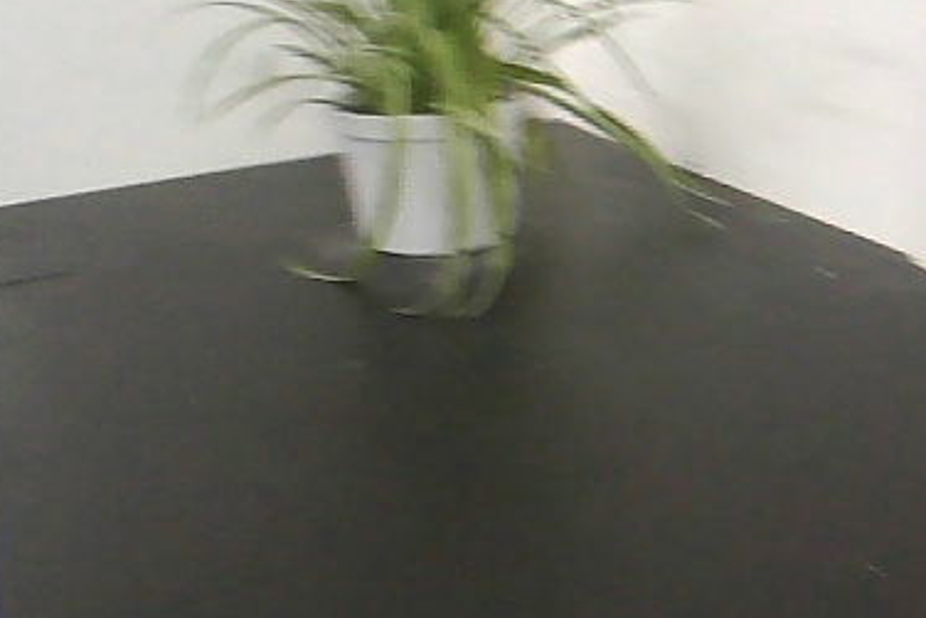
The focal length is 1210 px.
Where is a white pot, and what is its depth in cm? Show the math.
Position in the image: (424, 217)
Opposite edges: (406, 118), (430, 253)
Apparent span = √((430 − 406)² + (253 − 118)²) = 137 px
Physical span ≈ 12.6 cm
Depth = focal length × physical span ÷ apparent span = 1210 × 12.6 ÷ 137 = 111.3 cm
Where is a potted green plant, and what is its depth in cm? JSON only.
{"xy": [429, 35], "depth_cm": 97.8}
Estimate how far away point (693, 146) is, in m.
1.325
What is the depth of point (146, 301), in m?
1.026
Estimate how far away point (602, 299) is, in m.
0.991
